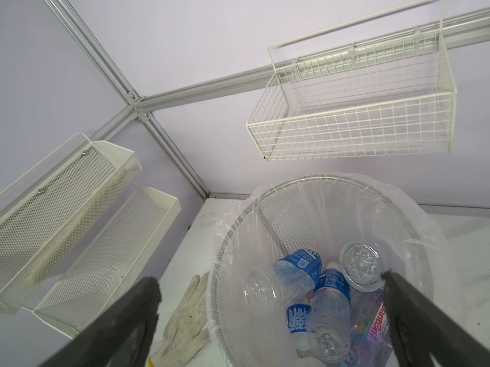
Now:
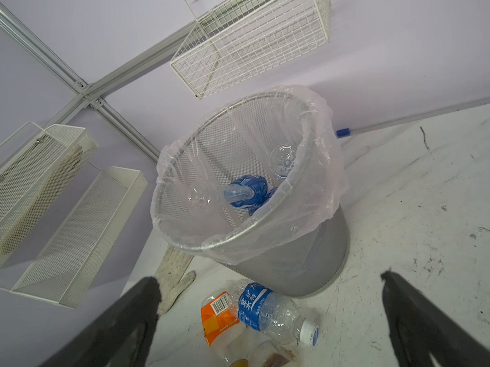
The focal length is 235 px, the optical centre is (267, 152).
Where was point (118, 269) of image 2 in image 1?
hidden
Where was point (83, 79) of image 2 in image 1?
[136, 90]
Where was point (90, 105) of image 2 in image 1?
[137, 118]
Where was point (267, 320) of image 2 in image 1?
out of view
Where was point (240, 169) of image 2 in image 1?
[293, 239]
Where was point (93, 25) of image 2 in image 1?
[161, 47]
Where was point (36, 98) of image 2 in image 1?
[89, 106]
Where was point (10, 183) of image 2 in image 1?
[52, 196]
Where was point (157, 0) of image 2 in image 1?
[235, 39]
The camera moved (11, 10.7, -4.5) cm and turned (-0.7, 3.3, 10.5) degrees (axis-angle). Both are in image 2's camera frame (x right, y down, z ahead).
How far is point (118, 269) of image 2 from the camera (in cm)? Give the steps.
Match in image 1: hidden, so can't triangulate
Estimated depth ~ 71.9 cm
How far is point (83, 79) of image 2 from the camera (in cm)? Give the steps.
Match in image 1: (136, 90)
Lens distortion: small
With the camera's turn undone = (136, 90) rotated by (0.7, -3.3, -10.5) degrees = (107, 112)
Shift in y = 112 - 79 = 33 px
Pixels from centre = 112 - 152 = -40 px
Depth = (focal length * move down - pixels from centre * move ahead) / shift = (235 * 10.7 - (-40) * (-4.5)) / 33 = (2514.5 - 180) / 33 = 2334.5 / 33 = 70.7 cm
